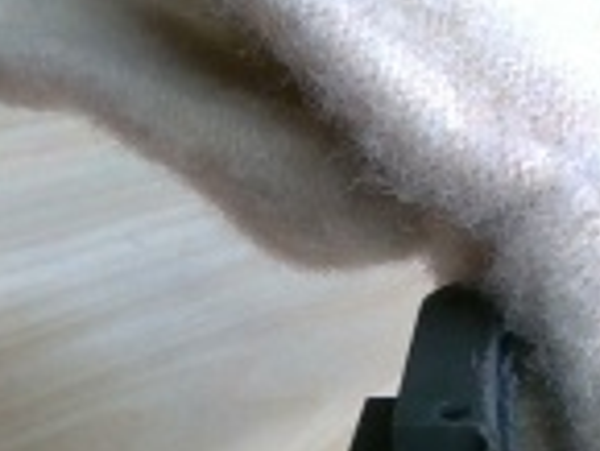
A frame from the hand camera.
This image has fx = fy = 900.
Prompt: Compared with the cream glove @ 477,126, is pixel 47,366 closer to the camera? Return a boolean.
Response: false

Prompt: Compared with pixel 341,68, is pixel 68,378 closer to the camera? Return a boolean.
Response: false

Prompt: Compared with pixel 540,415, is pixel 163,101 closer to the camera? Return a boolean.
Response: false

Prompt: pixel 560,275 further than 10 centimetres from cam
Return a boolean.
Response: false

